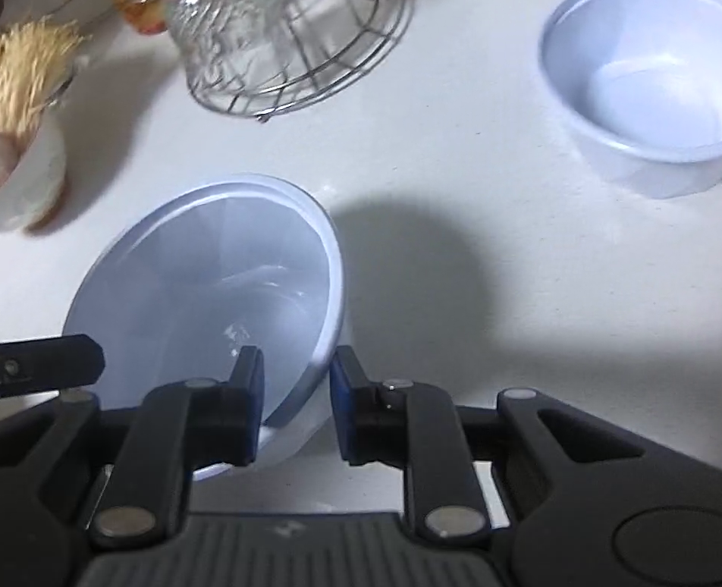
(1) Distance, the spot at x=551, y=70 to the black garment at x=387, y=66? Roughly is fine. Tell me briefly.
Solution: I don't see the black garment anywhere in the frame.
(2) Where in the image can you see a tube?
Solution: I'd need a view that shows the tube, and this one doesn't.
